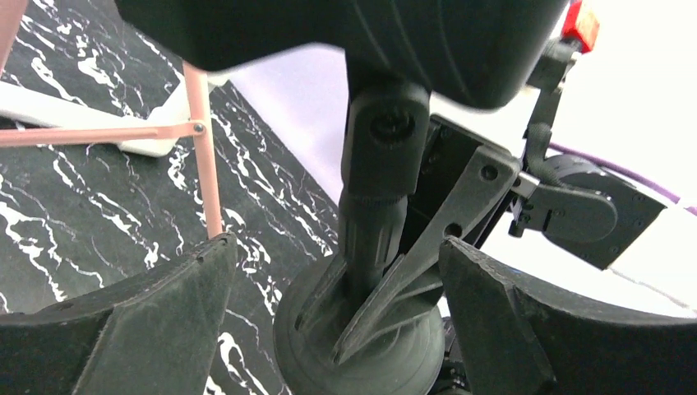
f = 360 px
Compute the distance along the gripper's forward axis from the finger tips to the thin pink tripod leg at (204, 148). In cm, please.
11.1 centimetres

Gripper aimed at the thin pink tripod leg at (204, 148), within 5 centimetres? Write 1 for yes and 0 for no.
0

